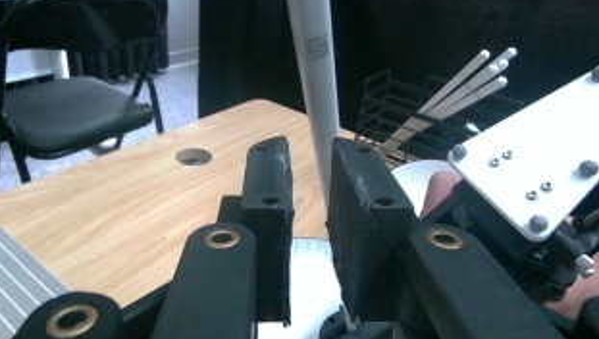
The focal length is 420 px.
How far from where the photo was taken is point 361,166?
0.093 metres

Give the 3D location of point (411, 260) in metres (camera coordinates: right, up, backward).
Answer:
(0.019, -0.016, -0.073)

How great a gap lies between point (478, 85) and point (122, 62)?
7.707ft

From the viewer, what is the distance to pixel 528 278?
21.5 cm

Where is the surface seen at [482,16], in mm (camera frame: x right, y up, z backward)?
(537, 452, -1260)

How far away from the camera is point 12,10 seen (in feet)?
2.453

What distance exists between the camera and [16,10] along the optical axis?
74.8 cm

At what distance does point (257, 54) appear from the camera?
166.3 cm

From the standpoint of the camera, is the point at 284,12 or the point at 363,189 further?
the point at 284,12

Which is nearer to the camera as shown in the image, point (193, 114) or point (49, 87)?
point (49, 87)

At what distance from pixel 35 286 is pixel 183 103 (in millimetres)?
2024

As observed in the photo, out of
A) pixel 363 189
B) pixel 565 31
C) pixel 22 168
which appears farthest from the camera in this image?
pixel 565 31

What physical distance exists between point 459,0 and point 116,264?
1257 millimetres

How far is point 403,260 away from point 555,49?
134.8 centimetres

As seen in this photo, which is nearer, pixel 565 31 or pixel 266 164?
pixel 266 164

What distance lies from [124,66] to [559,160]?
2.524m

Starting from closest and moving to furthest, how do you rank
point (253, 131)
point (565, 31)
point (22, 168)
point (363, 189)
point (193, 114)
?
point (363, 189), point (253, 131), point (22, 168), point (565, 31), point (193, 114)

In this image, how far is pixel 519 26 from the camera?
121.5 cm

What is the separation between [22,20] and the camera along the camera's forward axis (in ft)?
2.520

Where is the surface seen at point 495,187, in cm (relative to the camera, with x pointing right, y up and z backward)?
(8.5, -0.8, -18.9)

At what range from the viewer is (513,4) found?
120.4 centimetres

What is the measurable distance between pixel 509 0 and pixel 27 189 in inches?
50.16

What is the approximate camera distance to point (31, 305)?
13.10 inches
